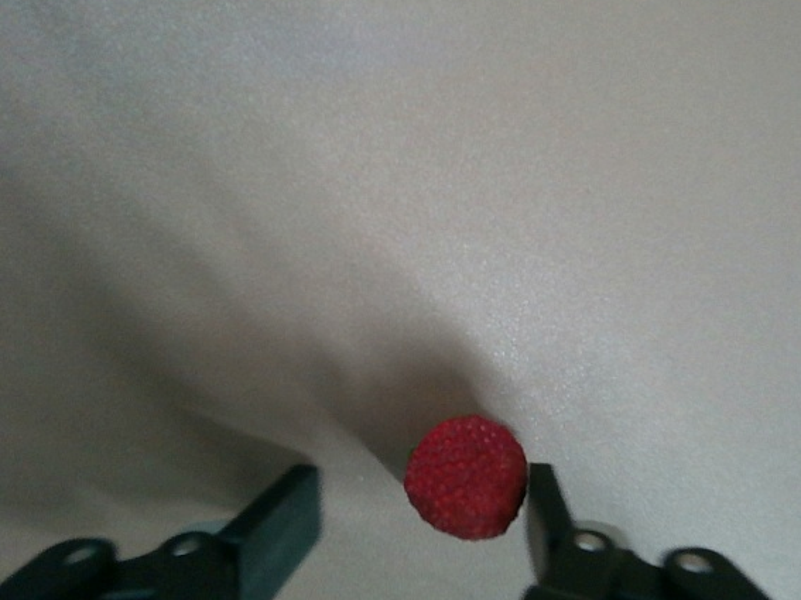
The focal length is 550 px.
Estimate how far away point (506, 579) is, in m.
0.166
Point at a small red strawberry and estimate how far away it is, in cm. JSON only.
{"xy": [466, 475], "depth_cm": 13.4}
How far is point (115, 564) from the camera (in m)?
0.104
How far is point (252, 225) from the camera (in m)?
0.129
